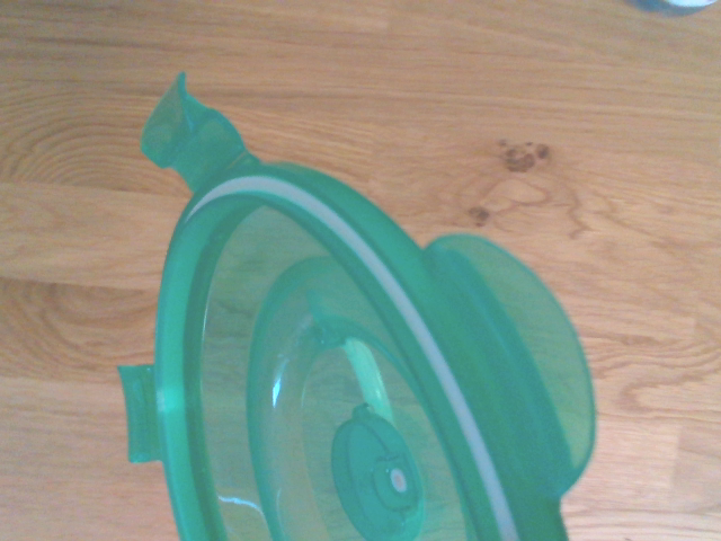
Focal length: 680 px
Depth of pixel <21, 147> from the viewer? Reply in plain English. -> From the lens, pixel <21, 147> is about 36.3 cm away.
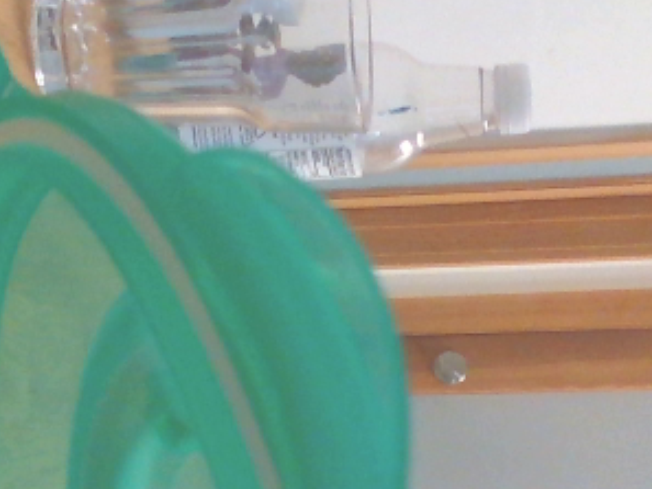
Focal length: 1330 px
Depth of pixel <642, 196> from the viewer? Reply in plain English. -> From the lens, pixel <642, 196> is about 221.2 cm away.
